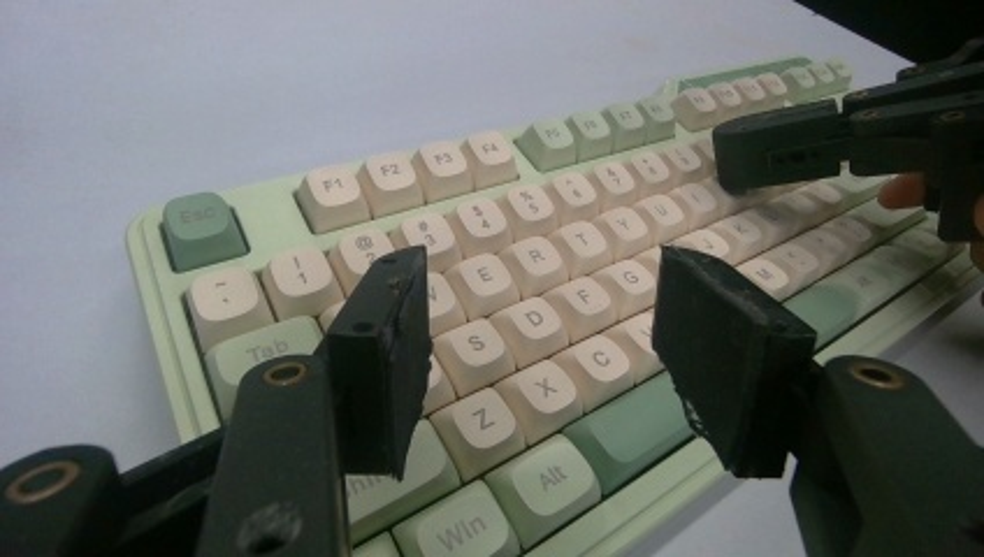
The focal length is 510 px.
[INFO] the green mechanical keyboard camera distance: 124mm.
